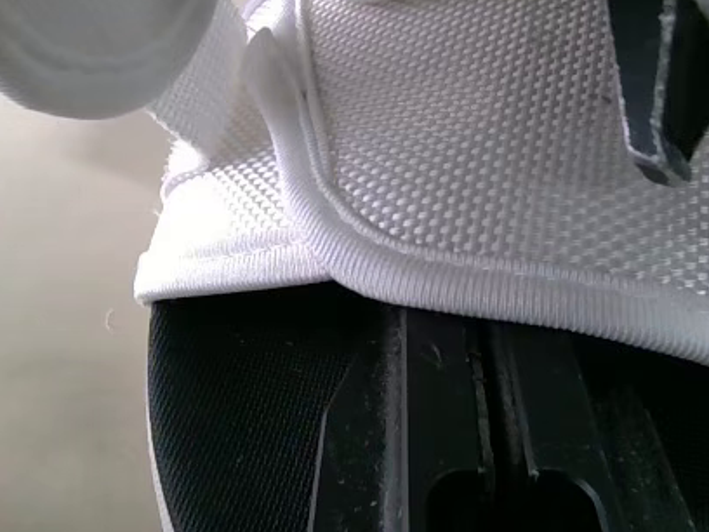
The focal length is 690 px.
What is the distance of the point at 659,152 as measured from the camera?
0.07 metres

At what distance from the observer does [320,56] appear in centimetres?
9.4

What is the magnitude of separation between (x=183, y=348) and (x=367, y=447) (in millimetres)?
42

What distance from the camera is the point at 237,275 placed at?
8.9 centimetres

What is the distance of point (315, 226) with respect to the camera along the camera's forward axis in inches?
3.14

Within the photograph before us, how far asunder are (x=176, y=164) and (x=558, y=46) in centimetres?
5.8

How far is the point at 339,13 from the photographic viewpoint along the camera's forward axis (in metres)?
0.10

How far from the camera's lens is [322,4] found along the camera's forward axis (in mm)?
99

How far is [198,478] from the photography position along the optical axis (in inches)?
3.43

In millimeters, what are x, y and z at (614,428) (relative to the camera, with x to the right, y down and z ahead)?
(24, 15, 64)

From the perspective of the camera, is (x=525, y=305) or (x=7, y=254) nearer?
(x=525, y=305)

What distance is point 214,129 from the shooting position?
0.10 metres

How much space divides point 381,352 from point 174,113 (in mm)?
47

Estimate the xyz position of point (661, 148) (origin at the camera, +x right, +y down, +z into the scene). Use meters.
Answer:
(0.032, -0.012, 0.068)

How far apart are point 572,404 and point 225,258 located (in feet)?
0.16

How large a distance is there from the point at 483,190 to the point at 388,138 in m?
0.01

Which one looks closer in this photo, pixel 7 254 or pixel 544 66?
pixel 544 66

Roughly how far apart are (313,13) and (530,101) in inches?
1.49

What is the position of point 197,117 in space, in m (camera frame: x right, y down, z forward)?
(-0.022, -0.021, 0.097)

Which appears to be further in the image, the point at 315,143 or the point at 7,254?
the point at 7,254

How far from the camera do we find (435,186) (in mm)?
75
